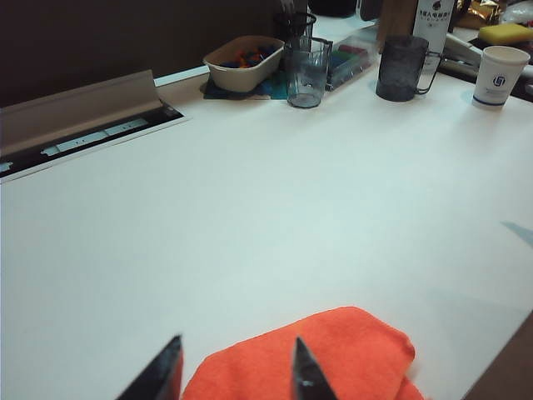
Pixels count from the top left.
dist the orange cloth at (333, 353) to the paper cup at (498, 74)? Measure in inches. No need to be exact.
22 in

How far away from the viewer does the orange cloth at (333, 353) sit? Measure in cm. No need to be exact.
31 cm

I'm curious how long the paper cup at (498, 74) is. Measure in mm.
101 mm

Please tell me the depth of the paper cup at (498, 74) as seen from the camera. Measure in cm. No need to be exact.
63 cm

